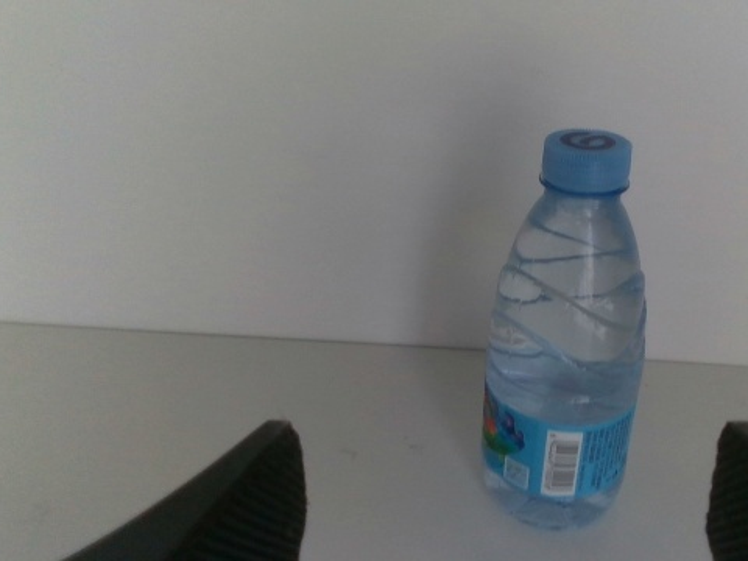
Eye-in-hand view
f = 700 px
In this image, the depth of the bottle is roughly 27.4 cm.
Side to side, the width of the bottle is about 6.3 cm.
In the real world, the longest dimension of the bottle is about 17.1 cm.
